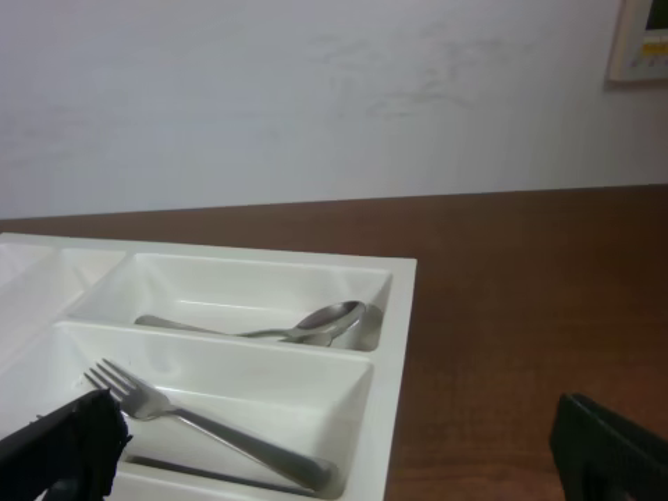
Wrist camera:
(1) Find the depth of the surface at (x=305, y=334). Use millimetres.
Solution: It's roughly 356 millimetres from the lens.
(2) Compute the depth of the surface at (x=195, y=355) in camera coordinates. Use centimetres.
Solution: Roughly 31.4 centimetres.
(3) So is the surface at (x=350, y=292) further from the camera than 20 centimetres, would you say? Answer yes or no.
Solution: yes
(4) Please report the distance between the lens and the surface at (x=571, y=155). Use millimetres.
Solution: Maybe 608 millimetres.
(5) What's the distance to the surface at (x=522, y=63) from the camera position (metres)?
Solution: Approximately 0.558 metres.
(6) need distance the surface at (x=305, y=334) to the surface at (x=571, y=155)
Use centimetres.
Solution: Close to 46.8 centimetres.
